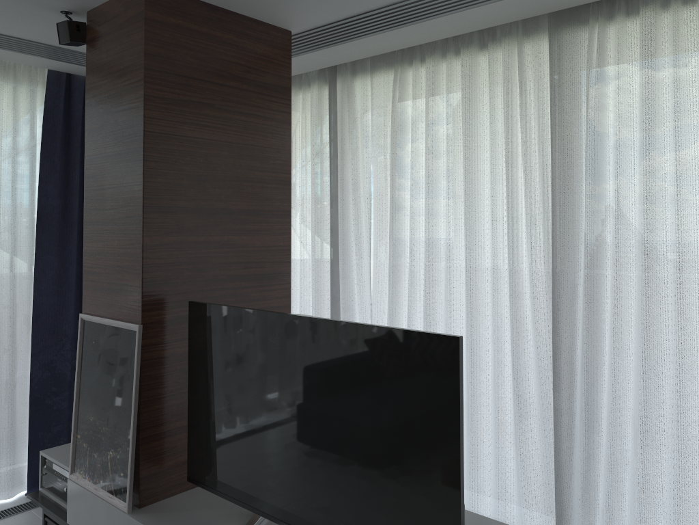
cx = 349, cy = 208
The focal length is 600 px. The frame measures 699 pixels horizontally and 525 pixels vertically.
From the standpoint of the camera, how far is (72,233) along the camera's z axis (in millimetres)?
3767

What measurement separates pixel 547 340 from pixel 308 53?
76.4 inches

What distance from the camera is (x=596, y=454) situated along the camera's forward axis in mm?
2643

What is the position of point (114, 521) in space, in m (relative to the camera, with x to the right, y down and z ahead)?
(-0.91, 1.21, 2.32)

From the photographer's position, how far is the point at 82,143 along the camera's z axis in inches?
154

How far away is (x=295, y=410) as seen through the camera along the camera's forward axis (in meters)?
1.98

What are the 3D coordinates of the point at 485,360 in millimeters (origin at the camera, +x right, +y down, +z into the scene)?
(689, 768, 3051)

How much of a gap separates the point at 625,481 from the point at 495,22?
83.6 inches

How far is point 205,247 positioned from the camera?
8.42ft

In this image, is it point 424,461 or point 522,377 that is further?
point 522,377

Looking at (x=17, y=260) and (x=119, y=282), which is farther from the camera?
(x=17, y=260)

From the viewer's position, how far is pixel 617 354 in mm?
2578

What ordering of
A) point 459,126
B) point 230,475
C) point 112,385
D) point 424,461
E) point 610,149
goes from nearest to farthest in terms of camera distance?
point 424,461 → point 230,475 → point 112,385 → point 610,149 → point 459,126

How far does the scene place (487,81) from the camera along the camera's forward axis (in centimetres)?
310

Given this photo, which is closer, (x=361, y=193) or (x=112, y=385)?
(x=112, y=385)

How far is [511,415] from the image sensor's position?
9.70 ft

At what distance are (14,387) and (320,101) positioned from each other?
2.50 meters

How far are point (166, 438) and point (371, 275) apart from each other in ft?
4.92

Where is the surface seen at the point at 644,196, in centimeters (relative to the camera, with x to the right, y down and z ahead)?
(122, -5, 249)

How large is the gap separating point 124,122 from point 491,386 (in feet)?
6.99

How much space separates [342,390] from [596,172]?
152 cm

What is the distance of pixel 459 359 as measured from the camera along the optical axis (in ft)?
5.18

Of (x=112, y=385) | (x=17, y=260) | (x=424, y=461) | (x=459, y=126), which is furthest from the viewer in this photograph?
(x=17, y=260)
